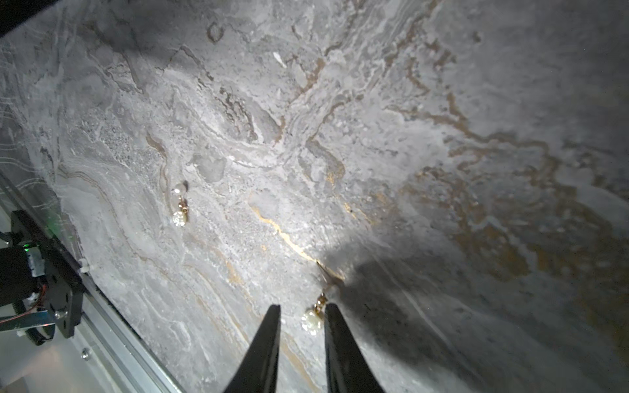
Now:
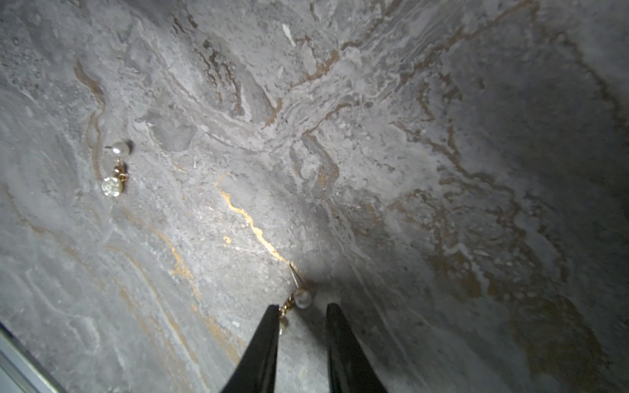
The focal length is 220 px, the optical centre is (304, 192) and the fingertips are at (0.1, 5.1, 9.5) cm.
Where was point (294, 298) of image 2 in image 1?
[324, 293]
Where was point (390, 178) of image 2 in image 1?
[394, 163]
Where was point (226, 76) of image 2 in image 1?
[240, 111]
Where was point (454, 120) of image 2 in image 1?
[452, 85]
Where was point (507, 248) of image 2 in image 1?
[553, 211]
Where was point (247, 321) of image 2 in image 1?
[291, 318]
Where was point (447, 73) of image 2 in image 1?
[433, 40]
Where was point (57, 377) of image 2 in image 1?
[170, 369]
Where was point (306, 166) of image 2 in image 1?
[314, 170]
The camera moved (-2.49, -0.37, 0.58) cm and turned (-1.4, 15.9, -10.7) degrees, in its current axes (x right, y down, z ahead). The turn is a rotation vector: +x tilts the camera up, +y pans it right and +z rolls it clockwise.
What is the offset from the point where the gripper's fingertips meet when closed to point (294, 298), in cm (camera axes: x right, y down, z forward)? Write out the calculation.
In image 1: (324, 293)
Lens distortion: small
With the camera's turn undone = (324, 293) rotated by (1.4, -15.9, 10.7) degrees = (244, 285)
Disparity in x = 244 - 294 = -50 px
Pixels from centre = 244 - 304 = -60 px
Depth = (focal length × move right - pixels from centre × move ahead) / disparity = (220 × (-2.49) - (-60) × 0.58) / (-50) = (-547.8 - (-34.8)) / (-50) = -513 / (-50) = 10.3 cm
Right of the camera ≈ -0.5 cm
Down from the camera ≈ 4.6 cm
From the fingertips = (right, down, depth) - fingertips = (-0.5, 4.6, 10.3) - (0.1, 5.1, 9.5) = (-0.6, -0.5, 0.8) cm
Between the fingers? maybe
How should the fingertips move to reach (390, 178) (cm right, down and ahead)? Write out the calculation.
In image 1: (394, 163)
Lens distortion: small
With the camera's turn undone = (394, 163) rotated by (1.4, -15.9, 10.7) degrees = (333, 170)
Disparity in x = 333 - 390 = -57 px
Pixels from centre = 333 - 304 = 29 px
Depth = (focal length × move right - pixels from centre × move ahead) / disparity = (220 × (-2.49) - 29 × 0.58) / (-57) = (-547.8 - 16.82) / (-57) = -564.62 / (-57) = 9.9 cm
Right of the camera = (x - centre x) × depth / focal length = (390 - 304) × 9.9 / 220 = 3.9 cm
Down from the camera = (y - centre y) × depth / focal length = (178 - 192) × 9.9 / 220 = -0.6 cm
From the fingertips = (right, down, depth) - fingertips = (3.9, -0.6, 9.9) - (0.1, 5.1, 9.5) = (3.8, -5.7, 0.4) cm
Between the fingers? no
